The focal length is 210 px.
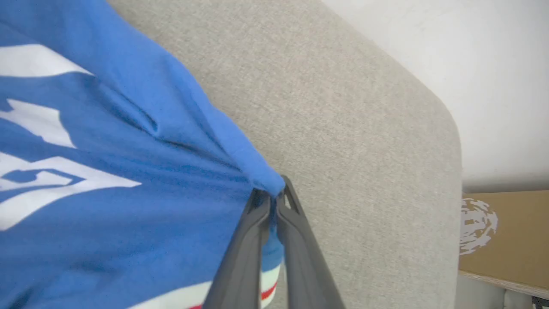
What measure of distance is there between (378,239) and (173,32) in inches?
10.45

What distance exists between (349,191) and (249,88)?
13.7cm

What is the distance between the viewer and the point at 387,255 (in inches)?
8.53

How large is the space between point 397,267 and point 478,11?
1.238 feet

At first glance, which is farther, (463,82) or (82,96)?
(463,82)

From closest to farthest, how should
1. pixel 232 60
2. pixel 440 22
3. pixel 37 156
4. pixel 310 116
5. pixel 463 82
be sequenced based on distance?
1. pixel 37 156
2. pixel 232 60
3. pixel 310 116
4. pixel 440 22
5. pixel 463 82

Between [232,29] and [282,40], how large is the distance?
0.175 feet

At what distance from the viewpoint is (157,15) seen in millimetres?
163

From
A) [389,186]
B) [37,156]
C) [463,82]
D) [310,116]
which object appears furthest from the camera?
[463,82]

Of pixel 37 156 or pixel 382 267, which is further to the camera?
pixel 382 267

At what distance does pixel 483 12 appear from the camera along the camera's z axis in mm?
288

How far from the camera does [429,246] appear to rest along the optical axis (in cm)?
23.7

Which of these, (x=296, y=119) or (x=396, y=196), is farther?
(x=396, y=196)

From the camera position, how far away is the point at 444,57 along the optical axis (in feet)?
1.214

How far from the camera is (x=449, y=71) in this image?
1.279 feet

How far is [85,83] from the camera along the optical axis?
4.78 inches

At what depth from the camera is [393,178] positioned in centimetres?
24.1

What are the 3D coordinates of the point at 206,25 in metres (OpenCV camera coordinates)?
(-0.058, -0.111, 0.181)

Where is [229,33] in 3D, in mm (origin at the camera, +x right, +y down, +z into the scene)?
(-39, -108, 189)

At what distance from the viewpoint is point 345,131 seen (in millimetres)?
225

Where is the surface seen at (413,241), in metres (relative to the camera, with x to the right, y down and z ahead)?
(0.162, 0.101, 0.238)

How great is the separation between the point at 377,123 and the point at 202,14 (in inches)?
8.46

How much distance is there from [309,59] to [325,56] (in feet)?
0.079
